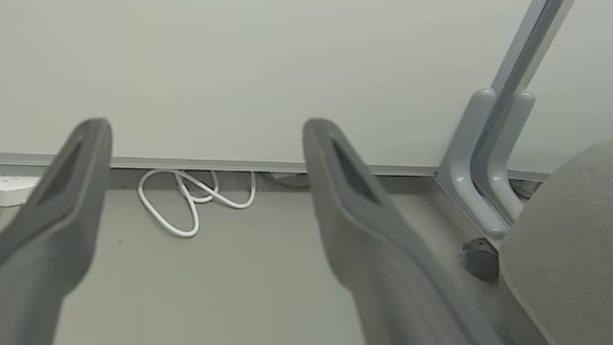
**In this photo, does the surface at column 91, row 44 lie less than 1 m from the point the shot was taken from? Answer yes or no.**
yes

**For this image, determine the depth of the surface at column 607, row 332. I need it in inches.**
22.4 in

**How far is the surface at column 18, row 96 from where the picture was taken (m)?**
0.636 m

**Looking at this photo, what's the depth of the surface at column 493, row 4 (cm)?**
76.9 cm

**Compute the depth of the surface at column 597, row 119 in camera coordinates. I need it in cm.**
99.2 cm

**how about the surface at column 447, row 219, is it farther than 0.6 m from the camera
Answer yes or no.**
yes

